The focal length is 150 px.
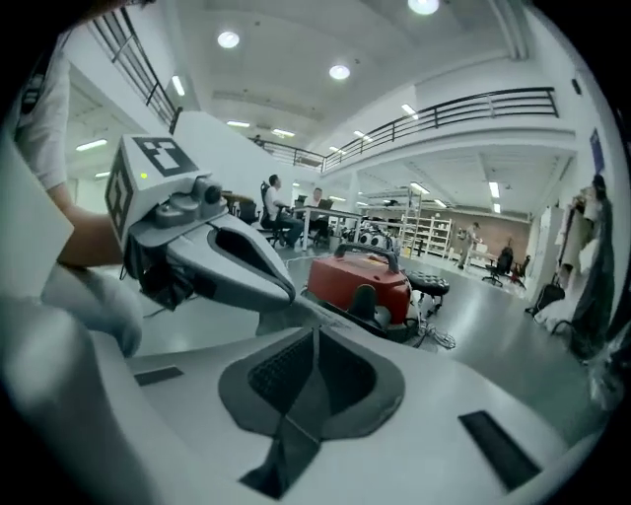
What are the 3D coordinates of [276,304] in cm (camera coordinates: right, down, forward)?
(-3.2, 4.1, 11.3)

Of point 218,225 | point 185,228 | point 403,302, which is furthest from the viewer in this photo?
point 403,302

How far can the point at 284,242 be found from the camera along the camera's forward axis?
276.0 centimetres

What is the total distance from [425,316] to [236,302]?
1188 millimetres

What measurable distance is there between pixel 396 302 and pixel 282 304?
194 millimetres

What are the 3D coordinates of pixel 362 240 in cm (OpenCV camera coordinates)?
(105.2, -28.2, 333.6)

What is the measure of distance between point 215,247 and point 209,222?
38 mm

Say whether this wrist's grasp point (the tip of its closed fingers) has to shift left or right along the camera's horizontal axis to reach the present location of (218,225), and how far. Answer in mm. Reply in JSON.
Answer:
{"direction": "left", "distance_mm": 94}

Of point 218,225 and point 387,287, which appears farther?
point 387,287

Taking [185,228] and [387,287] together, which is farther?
[387,287]

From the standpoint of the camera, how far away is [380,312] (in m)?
0.206

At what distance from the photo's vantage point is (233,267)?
0.108 m

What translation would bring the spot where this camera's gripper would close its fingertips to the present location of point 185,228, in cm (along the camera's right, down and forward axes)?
(-11.0, -7.5, 0.0)

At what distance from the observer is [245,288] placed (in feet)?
0.341

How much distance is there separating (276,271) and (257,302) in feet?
0.115

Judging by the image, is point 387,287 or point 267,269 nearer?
point 267,269

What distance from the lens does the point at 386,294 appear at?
221mm

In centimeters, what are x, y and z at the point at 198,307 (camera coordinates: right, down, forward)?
(-68.6, 31.9, 70.2)

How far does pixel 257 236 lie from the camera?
0.160 meters

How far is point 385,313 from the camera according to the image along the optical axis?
0.209 metres

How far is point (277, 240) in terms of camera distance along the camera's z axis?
2806 mm

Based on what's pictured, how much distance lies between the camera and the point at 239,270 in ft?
0.359

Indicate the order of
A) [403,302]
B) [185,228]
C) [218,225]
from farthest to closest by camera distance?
[403,302] → [218,225] → [185,228]

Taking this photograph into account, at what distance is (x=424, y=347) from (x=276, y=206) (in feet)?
8.390

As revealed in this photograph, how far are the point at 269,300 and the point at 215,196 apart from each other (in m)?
0.116

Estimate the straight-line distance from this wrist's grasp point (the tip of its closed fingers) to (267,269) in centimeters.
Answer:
6.3
